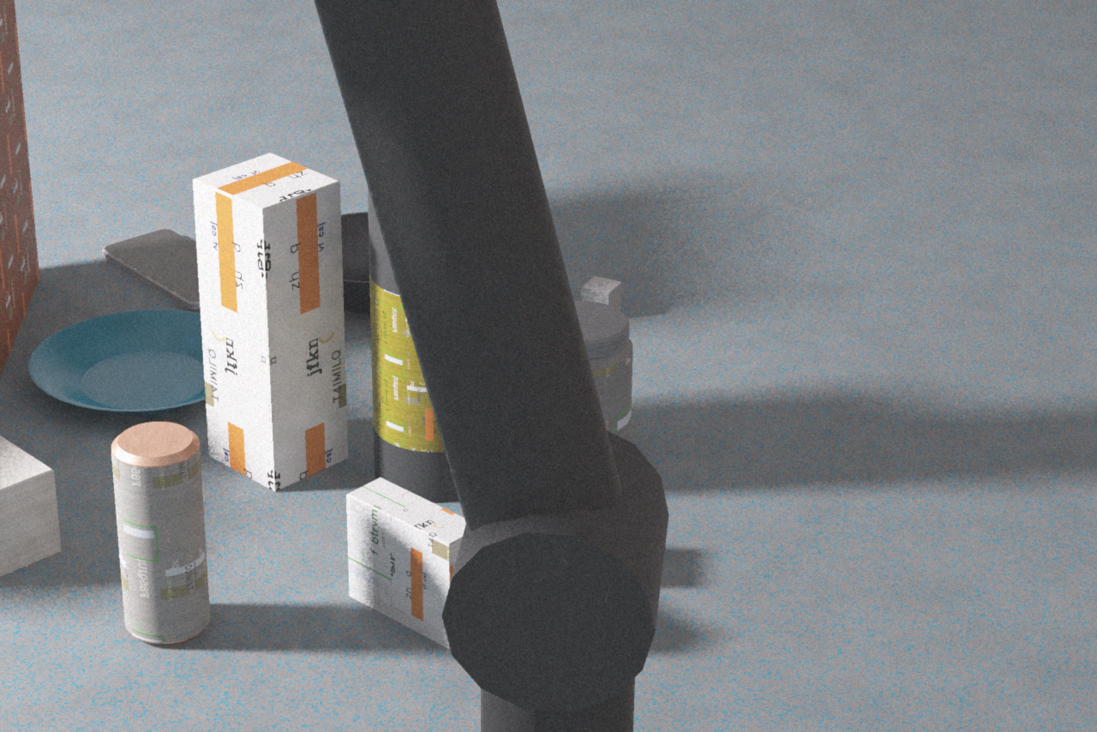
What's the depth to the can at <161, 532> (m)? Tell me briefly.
Its depth is about 1.48 meters.

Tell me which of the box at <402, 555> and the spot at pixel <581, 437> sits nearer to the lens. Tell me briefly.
The spot at pixel <581, 437> sits closer.

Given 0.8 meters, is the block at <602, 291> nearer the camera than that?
nope

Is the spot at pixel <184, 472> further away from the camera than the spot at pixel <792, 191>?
nope

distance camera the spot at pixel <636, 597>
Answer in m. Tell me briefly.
The spot at pixel <636, 597> sits about 1.19 meters away.

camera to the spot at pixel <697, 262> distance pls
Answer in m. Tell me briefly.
2.04 meters from the camera.

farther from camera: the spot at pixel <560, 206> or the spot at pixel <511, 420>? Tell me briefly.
The spot at pixel <560, 206> lies farther out.

